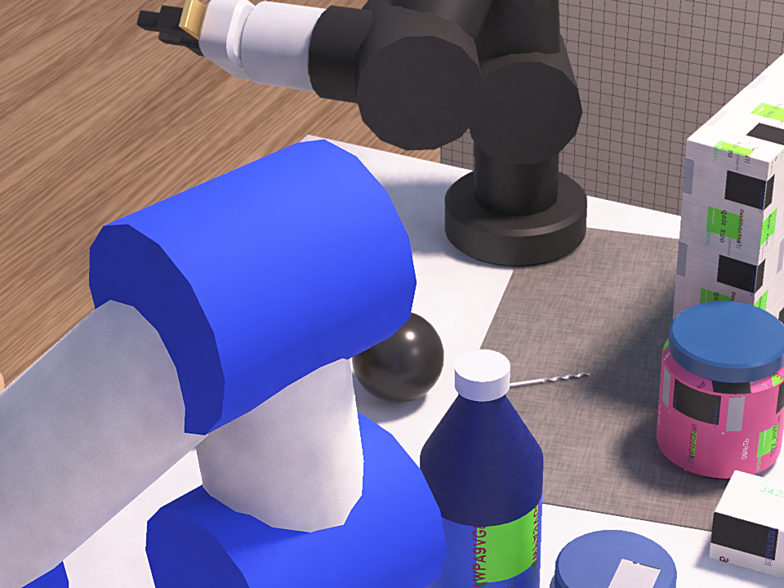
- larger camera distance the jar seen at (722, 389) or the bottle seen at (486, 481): jar
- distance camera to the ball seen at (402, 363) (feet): 4.0
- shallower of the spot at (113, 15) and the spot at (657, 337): spot at (657, 337)
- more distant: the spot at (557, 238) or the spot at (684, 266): spot at (557, 238)
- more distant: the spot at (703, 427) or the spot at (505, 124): spot at (505, 124)
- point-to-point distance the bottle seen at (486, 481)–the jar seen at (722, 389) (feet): 0.8
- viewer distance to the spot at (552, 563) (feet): 3.6
